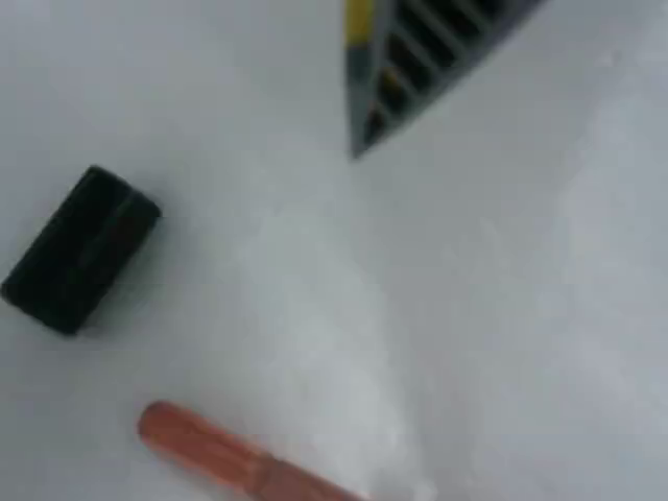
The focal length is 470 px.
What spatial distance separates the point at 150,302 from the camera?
20.0 centimetres

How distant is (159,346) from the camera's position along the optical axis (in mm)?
203

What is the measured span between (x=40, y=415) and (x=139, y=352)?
1.89 inches

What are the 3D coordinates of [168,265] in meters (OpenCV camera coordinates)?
(-0.070, 0.006, 0.200)

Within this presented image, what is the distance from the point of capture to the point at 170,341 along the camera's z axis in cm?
20.4

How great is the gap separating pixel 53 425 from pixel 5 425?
1.9 centimetres

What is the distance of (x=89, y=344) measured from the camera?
7.80 inches

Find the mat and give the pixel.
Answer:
(491, 314)

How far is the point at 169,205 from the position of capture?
0.196m

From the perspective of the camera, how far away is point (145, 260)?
0.198 meters

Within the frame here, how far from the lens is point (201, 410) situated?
0.210 metres

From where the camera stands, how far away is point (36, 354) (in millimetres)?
195

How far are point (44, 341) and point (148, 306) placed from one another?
1.71 inches

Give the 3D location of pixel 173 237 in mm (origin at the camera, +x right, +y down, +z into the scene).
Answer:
(-67, -6, 198)

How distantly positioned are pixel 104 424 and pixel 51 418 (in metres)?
0.021
